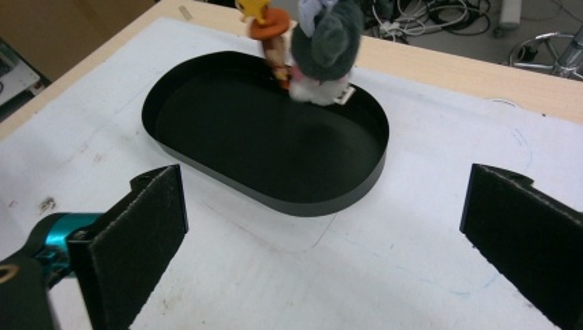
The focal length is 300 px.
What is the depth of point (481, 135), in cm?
28.9
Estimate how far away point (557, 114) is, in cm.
30.8
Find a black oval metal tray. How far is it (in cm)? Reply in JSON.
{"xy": [294, 151], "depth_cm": 31.6}
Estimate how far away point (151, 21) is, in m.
0.576
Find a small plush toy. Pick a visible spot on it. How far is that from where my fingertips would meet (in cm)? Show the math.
Where the fingertips would meet: at (314, 182), depth ≈ 11.2 cm
Small plush toy: at (329, 29), depth ≈ 22.0 cm
Forward = object depth - fingertip depth = 22.0 - 11.2 = 10.8 cm
Right of the fingertips ≈ 1.9 cm
Down from the fingertips ≈ -10.6 cm
Distance = √(forward² + right² + down²) = √(10.8² + 1.9² + (-10.6)²) = 15.3 cm
